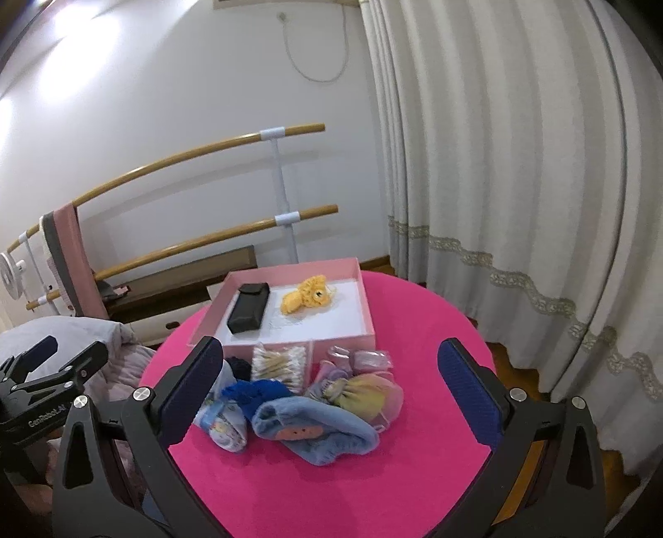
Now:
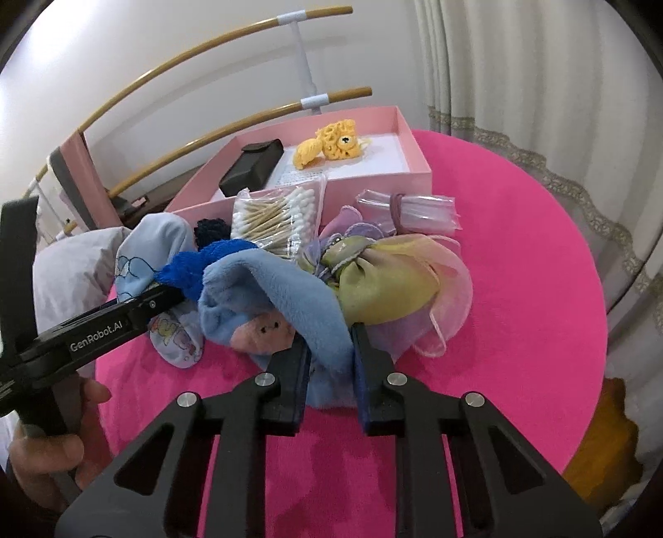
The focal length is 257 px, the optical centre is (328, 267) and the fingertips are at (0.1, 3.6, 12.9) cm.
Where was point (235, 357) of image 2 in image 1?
[271, 443]
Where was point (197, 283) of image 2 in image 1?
[251, 403]
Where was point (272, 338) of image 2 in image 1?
[300, 435]
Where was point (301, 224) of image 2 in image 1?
[299, 370]
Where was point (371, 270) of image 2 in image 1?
[354, 396]
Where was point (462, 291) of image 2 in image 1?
[397, 397]
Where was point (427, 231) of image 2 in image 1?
[372, 370]
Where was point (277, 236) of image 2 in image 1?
[285, 375]
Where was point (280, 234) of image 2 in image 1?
[287, 375]
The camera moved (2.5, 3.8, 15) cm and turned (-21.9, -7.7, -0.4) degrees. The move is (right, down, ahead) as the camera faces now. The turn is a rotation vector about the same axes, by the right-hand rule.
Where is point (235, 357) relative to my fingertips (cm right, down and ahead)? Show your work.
Match in image 1: (271, 443)
Lens distortion: too large to triangulate
Depth by eye ~ 16.7 cm
Right of the camera ~ -6.6 cm
Down from the camera ~ 6.5 cm
Offset = (right, down, depth) - fingertips = (-6.6, 6.5, 16.7) - (0.1, 3.6, 12.9) = (-6.7, 2.9, 3.8) cm
Between the fingers? no
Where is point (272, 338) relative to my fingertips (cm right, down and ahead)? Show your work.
Match in image 1: (300, 435)
Lens distortion: too large to triangulate
Depth by eye ~ 11.4 cm
Right of the camera ~ -2.6 cm
Down from the camera ~ 3.3 cm
Offset = (right, down, depth) - fingertips = (-2.6, 3.3, 11.4) - (0.1, 3.6, 12.9) = (-2.7, -0.3, -1.5) cm
Between the fingers? maybe
